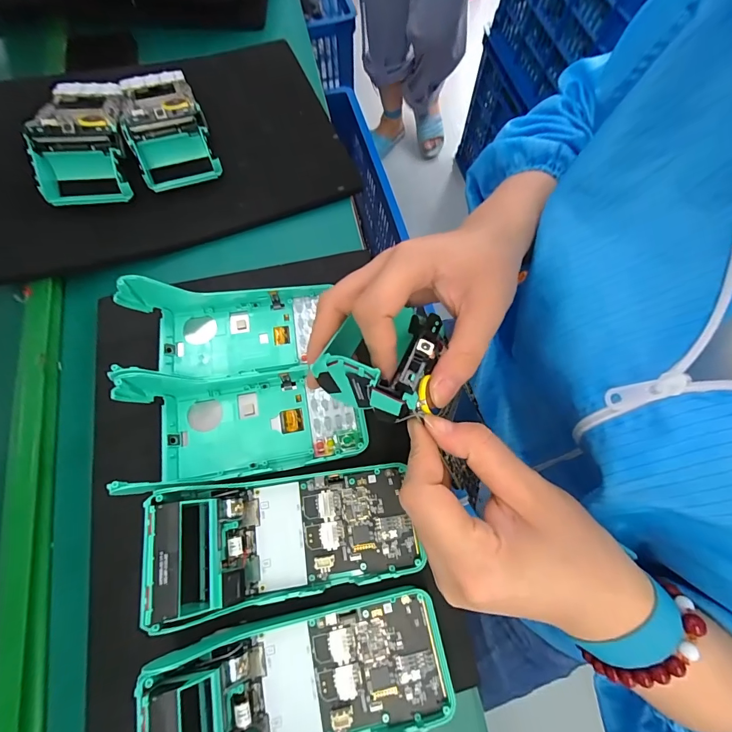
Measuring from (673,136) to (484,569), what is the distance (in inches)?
9.10

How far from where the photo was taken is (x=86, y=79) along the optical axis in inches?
16.35

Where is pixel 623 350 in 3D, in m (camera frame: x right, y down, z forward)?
(0.133, -0.008, 0.199)

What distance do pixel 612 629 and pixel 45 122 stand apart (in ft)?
1.788

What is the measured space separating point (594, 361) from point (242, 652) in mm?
263

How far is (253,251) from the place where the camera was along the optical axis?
1.341 feet

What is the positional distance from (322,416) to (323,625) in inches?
5.48

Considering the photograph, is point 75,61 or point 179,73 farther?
point 75,61

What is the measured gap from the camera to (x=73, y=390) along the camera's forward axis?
0.326 metres

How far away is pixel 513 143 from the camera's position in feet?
1.022

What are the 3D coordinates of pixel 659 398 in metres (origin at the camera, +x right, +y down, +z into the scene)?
(0.132, 0.015, 0.173)

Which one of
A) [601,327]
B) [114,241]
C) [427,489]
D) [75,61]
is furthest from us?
[75,61]

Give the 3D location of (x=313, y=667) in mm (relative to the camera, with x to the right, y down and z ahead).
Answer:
(-33, 190, 244)

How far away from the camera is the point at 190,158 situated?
39.6cm

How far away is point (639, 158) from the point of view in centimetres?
21.0

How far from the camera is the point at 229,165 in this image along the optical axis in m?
0.385

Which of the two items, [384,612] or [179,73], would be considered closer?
[384,612]

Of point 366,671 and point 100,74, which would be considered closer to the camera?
point 366,671

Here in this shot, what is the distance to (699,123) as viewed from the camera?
189 millimetres

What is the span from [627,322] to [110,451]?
1.161ft

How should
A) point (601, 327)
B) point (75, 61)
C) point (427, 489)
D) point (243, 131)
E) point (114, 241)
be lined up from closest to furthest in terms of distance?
point (427, 489) < point (601, 327) < point (114, 241) < point (243, 131) < point (75, 61)

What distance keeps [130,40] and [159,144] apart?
24.7 centimetres

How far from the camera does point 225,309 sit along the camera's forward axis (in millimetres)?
337
